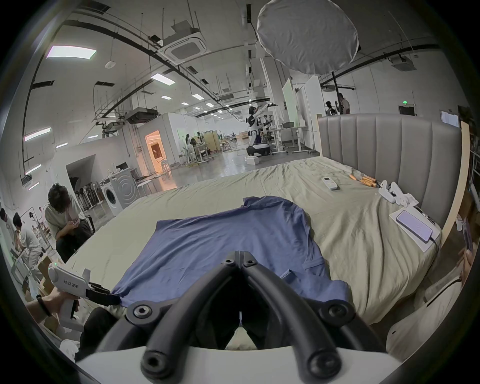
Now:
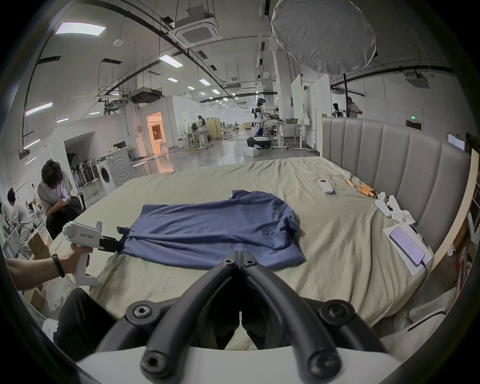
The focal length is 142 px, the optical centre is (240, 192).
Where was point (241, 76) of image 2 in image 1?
[232, 87]
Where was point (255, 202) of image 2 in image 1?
[266, 206]
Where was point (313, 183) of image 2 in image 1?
[317, 182]
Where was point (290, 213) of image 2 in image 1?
[300, 212]
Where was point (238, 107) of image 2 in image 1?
[233, 117]
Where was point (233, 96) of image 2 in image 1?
[227, 107]
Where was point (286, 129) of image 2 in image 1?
[283, 134]
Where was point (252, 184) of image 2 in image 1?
[260, 190]
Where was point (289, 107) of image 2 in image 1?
[283, 111]
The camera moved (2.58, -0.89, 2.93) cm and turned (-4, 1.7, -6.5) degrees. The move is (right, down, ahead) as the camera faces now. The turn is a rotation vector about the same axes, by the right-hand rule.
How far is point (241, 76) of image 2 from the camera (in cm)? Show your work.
In image 1: (232, 87)
Lens distortion: too large to triangulate
Depth by eye ≈ 590.6 cm
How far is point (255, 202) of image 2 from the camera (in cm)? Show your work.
In image 1: (266, 206)
Lens distortion: small
Corrected for the turn = (266, 206) rotated by (4, -1.7, 6.5) degrees = (260, 199)
Parallax in x = 260 - 255 = 5 px, too small to triangulate
Depth by eye ≈ 53.8 cm
